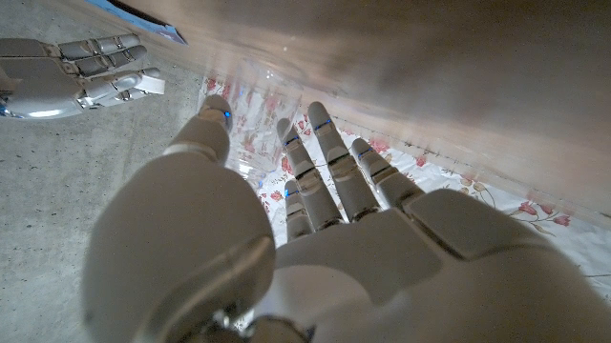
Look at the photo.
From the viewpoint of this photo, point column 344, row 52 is 3 in away.
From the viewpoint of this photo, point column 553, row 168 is 5 in away.
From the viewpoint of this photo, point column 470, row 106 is 3 in away.
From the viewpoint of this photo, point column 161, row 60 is 30 in away.
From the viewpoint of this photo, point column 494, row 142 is 5 in away.
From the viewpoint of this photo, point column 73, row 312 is 33 in away.
